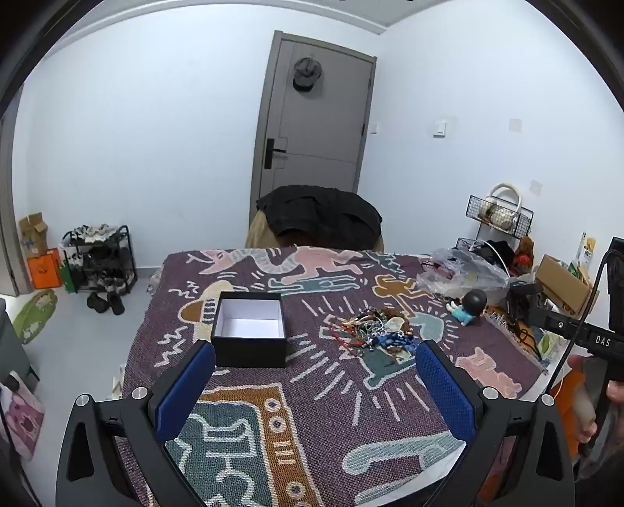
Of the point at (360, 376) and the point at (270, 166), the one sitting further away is the point at (270, 166).
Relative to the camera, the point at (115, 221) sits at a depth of 1.38 m.
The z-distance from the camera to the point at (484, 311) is 0.53 m.
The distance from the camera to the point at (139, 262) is 1.62 m.
